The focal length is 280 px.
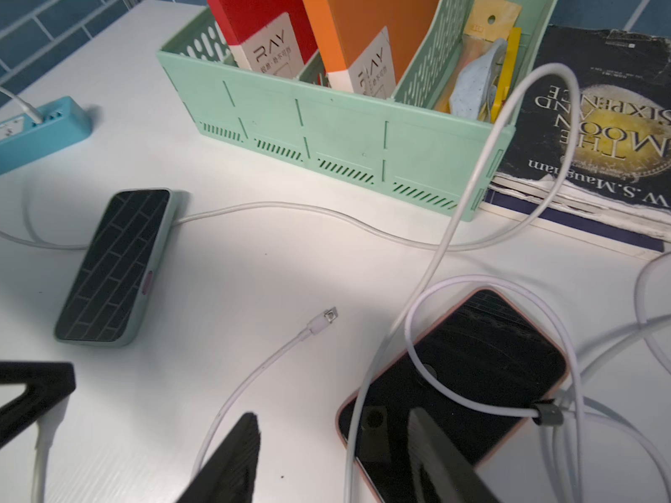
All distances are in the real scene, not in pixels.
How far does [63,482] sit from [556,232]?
1.374 feet

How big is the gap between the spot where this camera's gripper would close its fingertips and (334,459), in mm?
116

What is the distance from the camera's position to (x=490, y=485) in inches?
6.57

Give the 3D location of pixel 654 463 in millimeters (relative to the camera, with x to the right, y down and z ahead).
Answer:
(186, 116, 167)

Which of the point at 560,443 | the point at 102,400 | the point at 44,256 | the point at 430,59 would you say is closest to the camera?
the point at 560,443

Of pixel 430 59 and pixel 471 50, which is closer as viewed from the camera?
pixel 430 59

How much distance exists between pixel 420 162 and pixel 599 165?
0.468 ft

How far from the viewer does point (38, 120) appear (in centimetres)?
34.1

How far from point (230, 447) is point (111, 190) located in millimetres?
364

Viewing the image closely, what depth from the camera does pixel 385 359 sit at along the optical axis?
209mm

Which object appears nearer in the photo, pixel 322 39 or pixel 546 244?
pixel 322 39

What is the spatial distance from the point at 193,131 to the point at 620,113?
1.460 feet

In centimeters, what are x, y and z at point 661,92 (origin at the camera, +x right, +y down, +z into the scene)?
(29.0, -13.2, 26.6)

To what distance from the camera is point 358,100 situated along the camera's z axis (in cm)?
21.5

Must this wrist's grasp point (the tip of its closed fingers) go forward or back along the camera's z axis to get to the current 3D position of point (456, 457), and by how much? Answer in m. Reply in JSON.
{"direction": "back", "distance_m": 0.022}

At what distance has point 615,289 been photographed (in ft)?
0.715

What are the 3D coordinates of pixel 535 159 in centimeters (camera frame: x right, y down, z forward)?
(16.6, -7.1, 24.4)

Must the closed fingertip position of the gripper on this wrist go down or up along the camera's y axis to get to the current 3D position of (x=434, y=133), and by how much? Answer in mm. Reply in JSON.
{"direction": "up", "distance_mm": 132}

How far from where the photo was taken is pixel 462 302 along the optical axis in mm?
216

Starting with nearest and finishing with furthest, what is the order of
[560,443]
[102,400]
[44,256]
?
[560,443]
[102,400]
[44,256]

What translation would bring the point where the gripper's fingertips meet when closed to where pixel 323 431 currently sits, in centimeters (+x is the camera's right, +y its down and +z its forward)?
(-0.6, 6.2, 9.7)

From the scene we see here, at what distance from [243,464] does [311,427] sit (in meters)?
0.130

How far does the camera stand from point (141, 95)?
1.355 ft

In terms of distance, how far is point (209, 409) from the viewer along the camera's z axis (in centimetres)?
20.4

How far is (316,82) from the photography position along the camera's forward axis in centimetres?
25.4

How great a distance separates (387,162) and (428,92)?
0.096 metres

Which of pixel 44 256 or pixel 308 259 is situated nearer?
pixel 308 259
